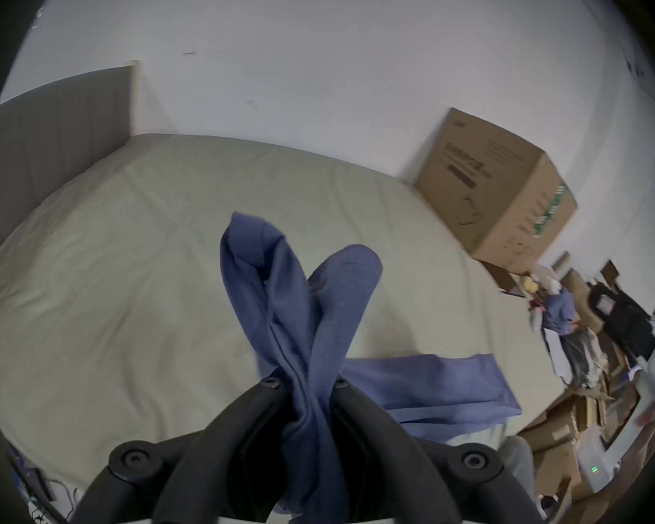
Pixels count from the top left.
the spot at pixel (327, 438) distance from lens	7.0 cm.
the spot at pixel (183, 399) distance from lens	20.3 cm.
the spot at pixel (205, 189) distance from lens	51.8 cm.
the spot at pixel (157, 303) distance from lens	27.5 cm.
